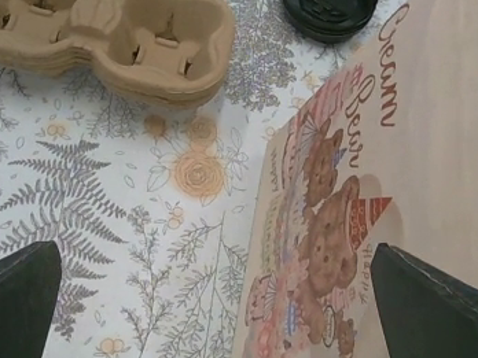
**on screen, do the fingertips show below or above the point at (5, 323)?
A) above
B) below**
A

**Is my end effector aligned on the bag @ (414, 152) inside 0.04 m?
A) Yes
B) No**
B

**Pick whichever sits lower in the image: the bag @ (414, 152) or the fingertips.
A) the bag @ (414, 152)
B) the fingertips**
B

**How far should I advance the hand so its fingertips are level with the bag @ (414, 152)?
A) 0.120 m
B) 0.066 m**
B

